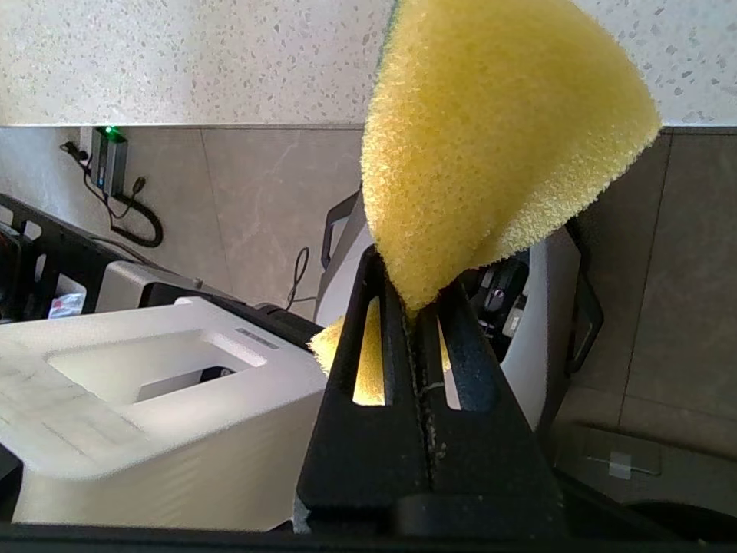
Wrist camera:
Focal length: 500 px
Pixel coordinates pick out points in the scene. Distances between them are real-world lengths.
Distance of pixel (632, 187) relative to pixel (707, 412)?
Answer: ~52.3 cm
Tell me: pixel (127, 301) or pixel (707, 412), which is nearer the camera?
Answer: Pixel (127, 301)
Not the pixel distance, the real one: how far is pixel (12, 319) from pixel (650, 246)?
Answer: ~109.5 cm
